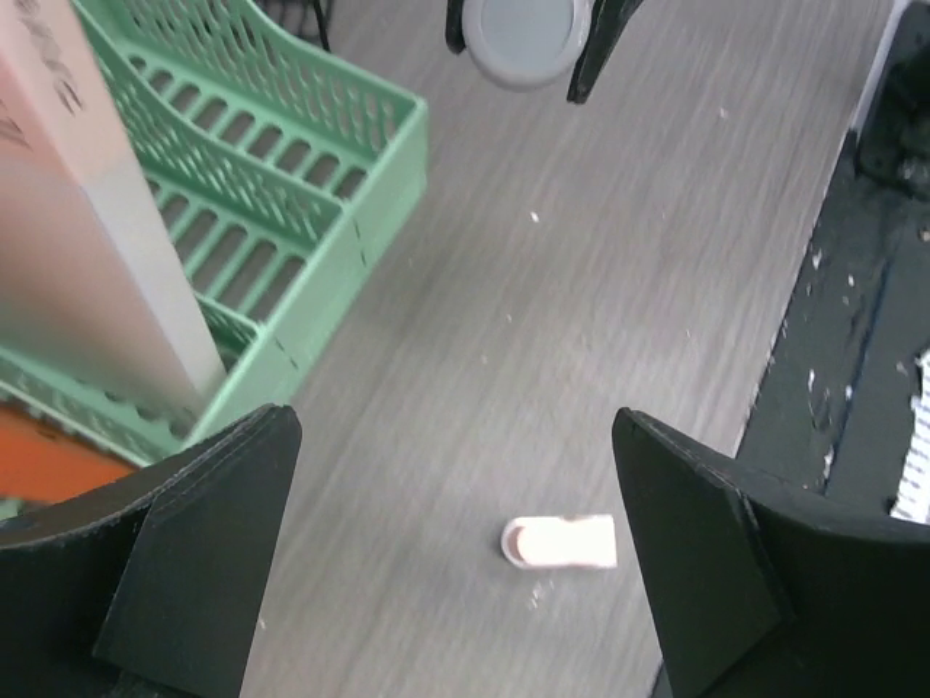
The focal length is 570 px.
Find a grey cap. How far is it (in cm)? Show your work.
Position in the image: (525, 42)
Opposite edges: (467, 45), (583, 45)
Apparent span = 583 - 467 = 116 px
True span: about 3.0 cm
Distance = focal length * true span / apparent span = 570 * 3.0 / 116 = 14.7 cm
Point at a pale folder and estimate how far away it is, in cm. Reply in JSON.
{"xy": [98, 304], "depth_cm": 22.5}
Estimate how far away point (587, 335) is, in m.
0.386
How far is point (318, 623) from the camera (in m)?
0.322
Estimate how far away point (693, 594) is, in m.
0.099
